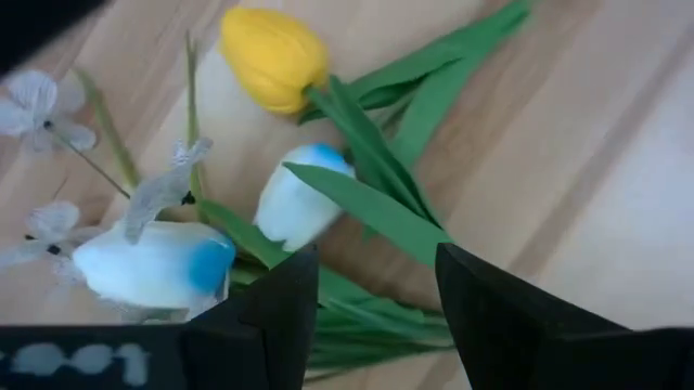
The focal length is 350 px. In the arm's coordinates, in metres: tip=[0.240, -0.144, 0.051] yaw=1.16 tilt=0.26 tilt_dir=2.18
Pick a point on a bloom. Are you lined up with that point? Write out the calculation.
Bloom: pixel (297, 211)
Going straight down, the gripper lands at: (353, 221)
Offset right in the picture ≈ -0.027 m
Offset up in the picture ≈ 0.011 m
Picture right, in the arm's axes = (cos(yaw), sin(yaw)) = (cos(1.16), sin(1.16)) = (0.399, 0.917)
Picture up, in the arm's axes = (-sin(yaw), cos(yaw)) = (-0.917, 0.399)
Move = offset right * picture right + offset up * picture up = -0.027 * (0.399, 0.917) + 0.011 * (-0.917, 0.399) = (-0.021, -0.020) m
Goal = tip + move = (0.240, -0.144) + (-0.021, -0.020) = (0.219, -0.164) m
Length of the move = sqrt((-0.021)^2 + (-0.020)^2) = 0.029 m
Lined up (within 0.02 m)? 0.029 >= 0.02, so no
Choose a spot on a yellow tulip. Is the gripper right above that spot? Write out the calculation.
Yellow tulip: pixel (273, 50)
Going straight down, the gripper lands at: (353, 221)
Offset right in the picture ≈ -0.034 m
Offset up in the picture ≈ 0.070 m
Picture right, in the arm's axes = (cos(yaw), sin(yaw)) = (cos(1.16), sin(1.16)) = (0.399, 0.917)
Picture up, in the arm's axes = (-sin(yaw), cos(yaw)) = (-0.917, 0.399)
Move = offset right * picture right + offset up * picture up = -0.034 * (0.399, 0.917) + 0.070 * (-0.917, 0.399) = (-0.078, -0.003) m
Goal = tip + move = (0.240, -0.144) + (-0.078, -0.003) = (0.162, -0.147) m
Length of the move = sqrt((-0.078)^2 + (-0.003)^2) = 0.078 m
Lined up (within 0.02 m)? 0.078 >= 0.02, so no
